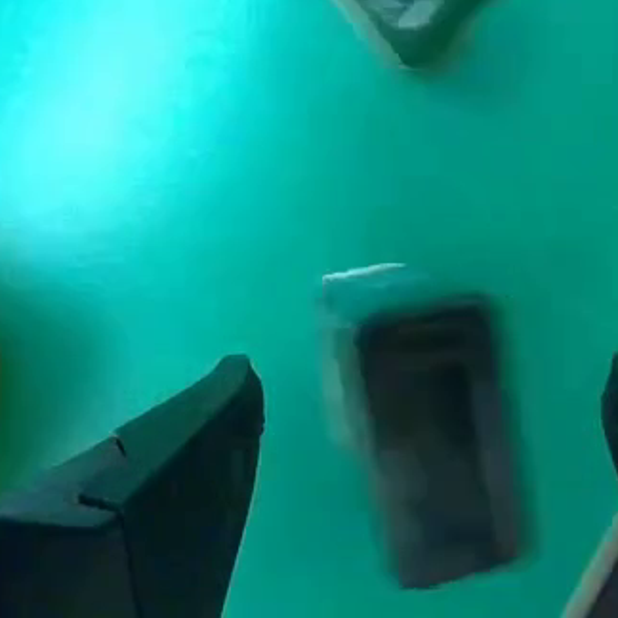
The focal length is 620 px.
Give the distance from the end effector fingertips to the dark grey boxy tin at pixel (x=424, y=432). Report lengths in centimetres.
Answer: 1.3
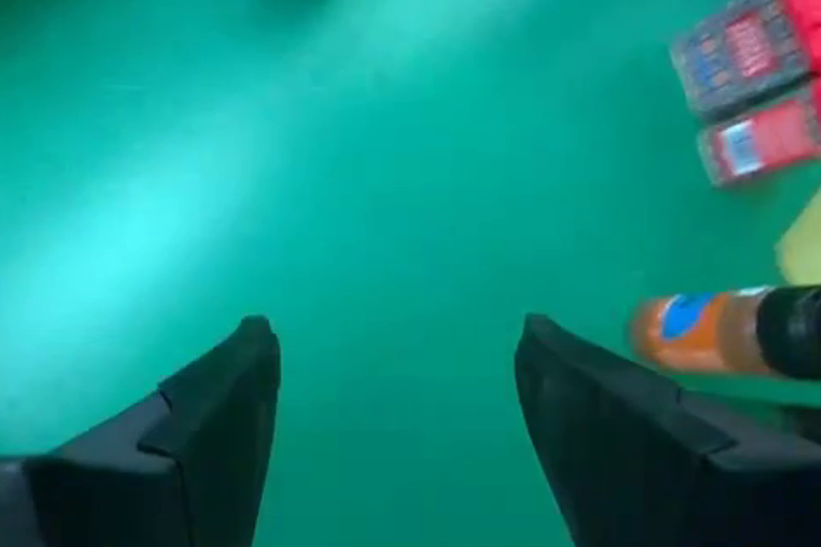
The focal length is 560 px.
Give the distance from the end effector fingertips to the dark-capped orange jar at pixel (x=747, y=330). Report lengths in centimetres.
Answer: 24.2
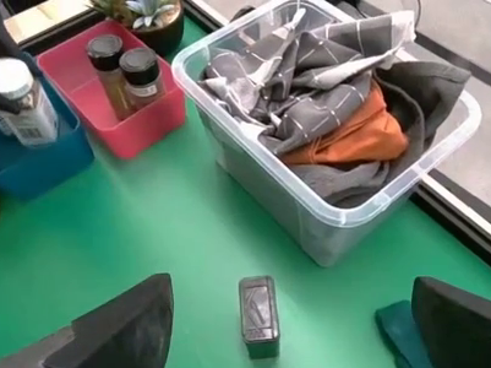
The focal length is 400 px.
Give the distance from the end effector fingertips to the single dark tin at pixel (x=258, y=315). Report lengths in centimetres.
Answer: 23.5
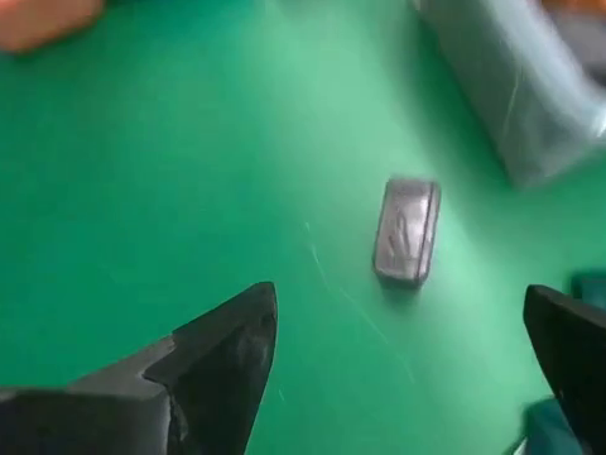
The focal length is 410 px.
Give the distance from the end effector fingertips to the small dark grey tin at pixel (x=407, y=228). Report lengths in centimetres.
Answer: 11.8
